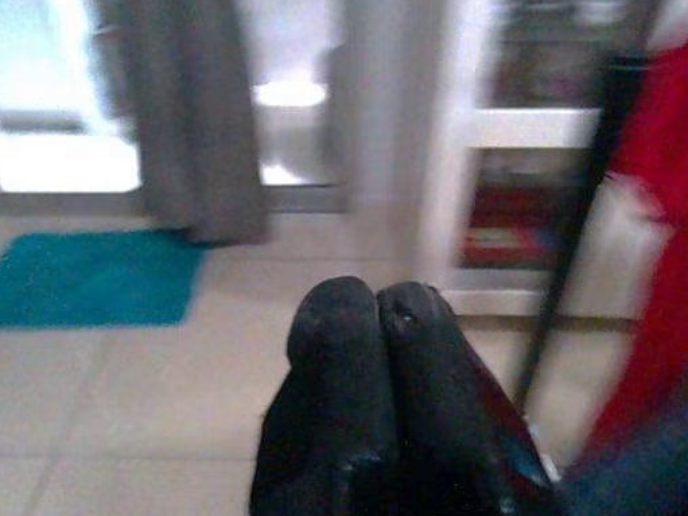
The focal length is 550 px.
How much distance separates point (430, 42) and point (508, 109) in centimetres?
17.2

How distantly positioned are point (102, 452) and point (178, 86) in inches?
26.22

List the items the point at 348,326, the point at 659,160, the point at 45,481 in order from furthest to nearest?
the point at 45,481
the point at 659,160
the point at 348,326

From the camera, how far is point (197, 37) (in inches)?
37.57

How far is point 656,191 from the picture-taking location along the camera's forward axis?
0.467 meters

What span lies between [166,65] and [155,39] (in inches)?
1.83

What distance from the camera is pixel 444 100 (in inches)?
32.31

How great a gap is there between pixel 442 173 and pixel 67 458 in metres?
0.779

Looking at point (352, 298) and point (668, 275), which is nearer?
point (352, 298)

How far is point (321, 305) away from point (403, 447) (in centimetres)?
2.9

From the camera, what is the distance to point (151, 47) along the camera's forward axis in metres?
0.950

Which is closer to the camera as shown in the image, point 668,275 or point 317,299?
point 317,299

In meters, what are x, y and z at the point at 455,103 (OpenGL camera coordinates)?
(0.169, 0.234, -0.821)

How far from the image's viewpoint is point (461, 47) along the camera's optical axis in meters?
0.779

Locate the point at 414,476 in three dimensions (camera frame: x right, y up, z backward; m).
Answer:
(0.008, -0.025, -0.062)

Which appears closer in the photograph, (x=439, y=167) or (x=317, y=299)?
(x=317, y=299)

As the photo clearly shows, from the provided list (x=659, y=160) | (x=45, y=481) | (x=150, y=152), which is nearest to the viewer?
(x=659, y=160)

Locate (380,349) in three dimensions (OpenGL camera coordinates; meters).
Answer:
(0.005, -0.013, -0.074)

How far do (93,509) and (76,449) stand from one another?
0.114 meters

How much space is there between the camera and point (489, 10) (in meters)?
0.756

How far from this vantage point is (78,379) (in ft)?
3.221

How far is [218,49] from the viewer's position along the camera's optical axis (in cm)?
97.7

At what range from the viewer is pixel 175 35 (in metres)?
0.958
